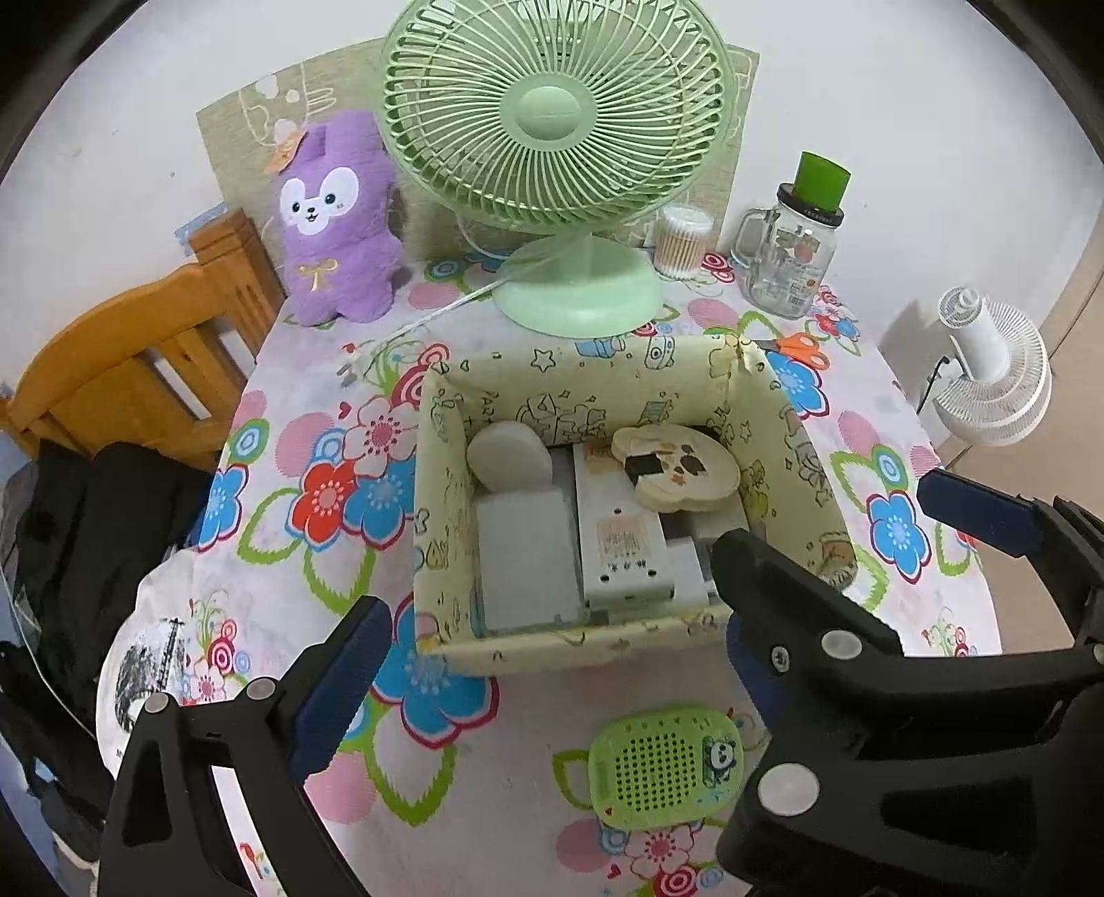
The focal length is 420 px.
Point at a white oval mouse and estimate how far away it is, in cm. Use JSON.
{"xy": [508, 456], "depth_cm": 24.5}
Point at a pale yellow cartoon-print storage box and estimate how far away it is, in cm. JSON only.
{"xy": [573, 390], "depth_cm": 24.0}
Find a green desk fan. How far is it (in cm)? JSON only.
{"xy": [561, 119], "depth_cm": 16.6}
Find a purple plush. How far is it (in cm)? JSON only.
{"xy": [343, 257], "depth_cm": 32.1}
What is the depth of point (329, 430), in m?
0.316
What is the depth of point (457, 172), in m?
0.206
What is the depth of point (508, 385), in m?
0.228
